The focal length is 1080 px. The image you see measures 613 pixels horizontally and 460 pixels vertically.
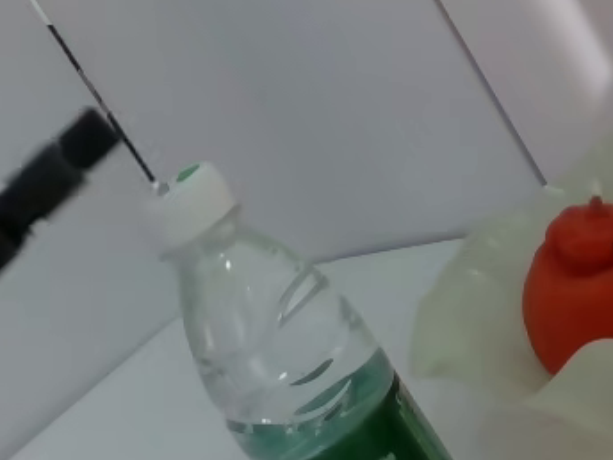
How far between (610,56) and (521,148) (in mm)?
94

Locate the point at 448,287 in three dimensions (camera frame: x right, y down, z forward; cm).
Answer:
(6.4, 2.6, 49.9)

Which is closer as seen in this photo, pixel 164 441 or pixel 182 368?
pixel 164 441

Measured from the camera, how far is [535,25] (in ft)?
1.90

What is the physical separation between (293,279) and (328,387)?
3.8cm

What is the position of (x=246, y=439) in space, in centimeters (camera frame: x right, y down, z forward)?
(-2.0, 7.0, 36.3)

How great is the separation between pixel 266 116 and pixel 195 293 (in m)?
0.44

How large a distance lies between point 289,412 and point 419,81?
1.159 ft

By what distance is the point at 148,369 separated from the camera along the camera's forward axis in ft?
2.81

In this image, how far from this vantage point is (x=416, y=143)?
2.289 feet

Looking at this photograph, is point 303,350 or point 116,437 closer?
point 303,350

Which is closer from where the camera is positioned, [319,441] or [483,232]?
[319,441]

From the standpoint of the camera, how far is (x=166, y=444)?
27.12 inches

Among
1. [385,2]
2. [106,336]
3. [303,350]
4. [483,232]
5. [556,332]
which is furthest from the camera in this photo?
[106,336]

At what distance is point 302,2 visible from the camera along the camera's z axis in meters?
0.69

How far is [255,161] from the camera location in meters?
0.83

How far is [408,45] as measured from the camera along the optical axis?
2.131 feet

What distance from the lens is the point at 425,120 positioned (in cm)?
67.8

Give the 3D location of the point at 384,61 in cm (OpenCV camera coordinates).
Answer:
(4.8, -10.5, 67.2)

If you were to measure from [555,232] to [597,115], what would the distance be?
15.5 cm

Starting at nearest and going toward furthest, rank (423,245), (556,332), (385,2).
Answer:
(556,332)
(385,2)
(423,245)

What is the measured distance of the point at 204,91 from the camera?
2.703ft

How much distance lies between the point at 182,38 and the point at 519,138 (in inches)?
11.26
